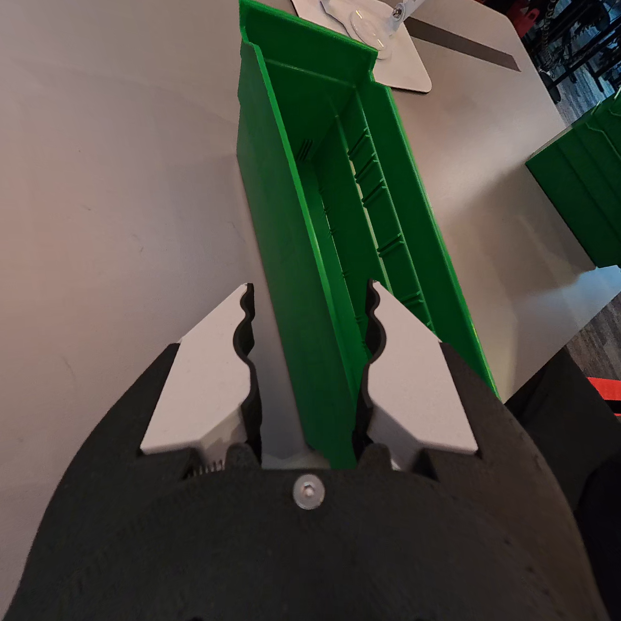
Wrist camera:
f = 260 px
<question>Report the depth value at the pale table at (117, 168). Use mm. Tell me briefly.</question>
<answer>Depth: 198 millimeters.</answer>
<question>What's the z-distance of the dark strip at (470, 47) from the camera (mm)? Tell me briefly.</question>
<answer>The camera is 547 millimeters from the dark strip at (470, 47).</answer>
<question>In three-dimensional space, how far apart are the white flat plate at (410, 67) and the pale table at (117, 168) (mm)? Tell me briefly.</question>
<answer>It's about 463 millimeters.</answer>
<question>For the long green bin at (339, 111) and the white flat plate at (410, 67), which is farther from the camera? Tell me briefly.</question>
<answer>It would be the white flat plate.</answer>
